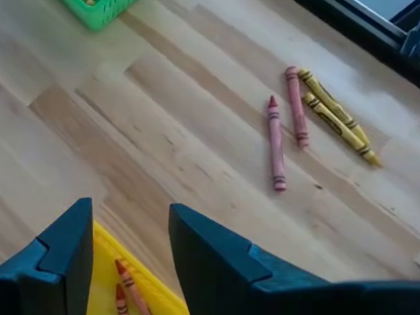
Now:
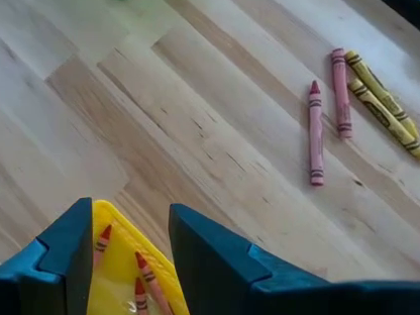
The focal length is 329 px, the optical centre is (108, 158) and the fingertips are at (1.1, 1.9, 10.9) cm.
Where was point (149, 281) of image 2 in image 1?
[129, 286]
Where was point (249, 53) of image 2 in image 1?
[212, 73]
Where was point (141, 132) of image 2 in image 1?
[117, 149]
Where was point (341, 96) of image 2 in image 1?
[297, 108]
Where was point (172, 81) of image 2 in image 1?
[143, 102]
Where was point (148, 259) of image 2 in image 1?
[127, 266]
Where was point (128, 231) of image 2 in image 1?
[107, 241]
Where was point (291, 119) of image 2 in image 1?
[253, 131]
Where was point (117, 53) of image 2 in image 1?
[93, 79]
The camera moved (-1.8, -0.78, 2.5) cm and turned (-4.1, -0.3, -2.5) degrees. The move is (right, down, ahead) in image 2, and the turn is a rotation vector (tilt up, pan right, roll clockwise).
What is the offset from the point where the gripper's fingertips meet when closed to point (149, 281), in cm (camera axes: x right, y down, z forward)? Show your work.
Match in image 1: (129, 286)
Lens distortion: small
Corrected for the turn = (129, 286) rotated by (4.1, 0.3, 2.5) degrees = (125, 260)
Parallax in x = 125 - 149 = -24 px
Pixels from centre = 125 - 108 = 17 px
Depth = (focal length * move right - pixels from centre * move ahead) / parallax = (329 * (-1.8) - 17 * 2.5) / (-24) = (-592.2 - 42.5) / (-24) = -634.7 / (-24) = 26.4 cm
Right of the camera = (x - centre x) * depth / focal length = (149 - 108) * 26.4 / 329 = 3.3 cm
Down from the camera = (y - centre y) * depth / focal length = (281 - 158) * 26.4 / 329 = 9.9 cm
From the fingertips = (right, down, depth) - fingertips = (3.3, 9.9, 26.4) - (1.1, 1.9, 10.9) = (2.2, 8.0, 15.5) cm
Between the fingers? no
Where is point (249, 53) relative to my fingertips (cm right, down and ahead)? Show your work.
Match in image 1: (212, 73)
Lens distortion: small
Corrected for the turn = (212, 73) rotated by (4.1, 0.3, 2.5) degrees = (220, 52)
Parallax in x = 220 - 249 = -29 px
Pixels from centre = 220 - 108 = 112 px
Depth = (focal length * move right - pixels from centre * move ahead) / parallax = (329 * (-1.8) - 112 * 2.5) / (-29) = (-592.2 - 280) / (-29) = -872.2 / (-29) = 30.1 cm
Right of the camera: about 13.1 cm
Down from the camera: about -9.8 cm
From the fingertips = (right, down, depth) - fingertips = (13.1, -9.8, 30.1) - (1.1, 1.9, 10.9) = (12.0, -11.7, 19.2) cm
Between the fingers? no
